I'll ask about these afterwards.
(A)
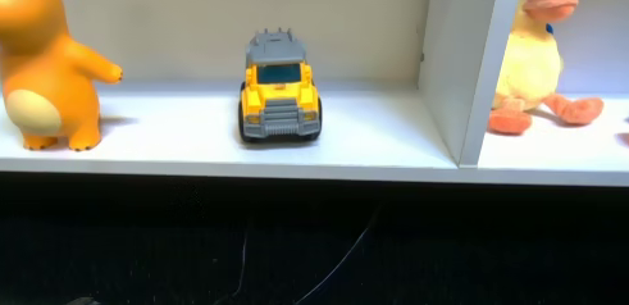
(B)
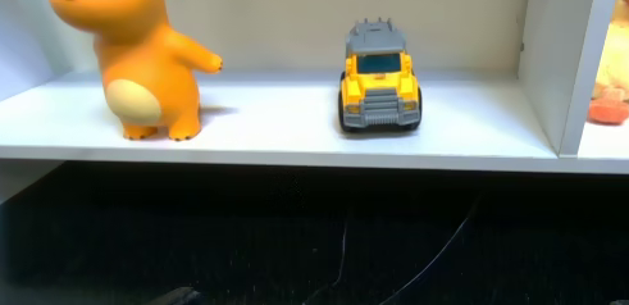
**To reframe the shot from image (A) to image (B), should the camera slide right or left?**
Left

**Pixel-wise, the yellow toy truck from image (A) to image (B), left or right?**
Right

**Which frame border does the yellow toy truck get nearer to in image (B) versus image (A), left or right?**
Right

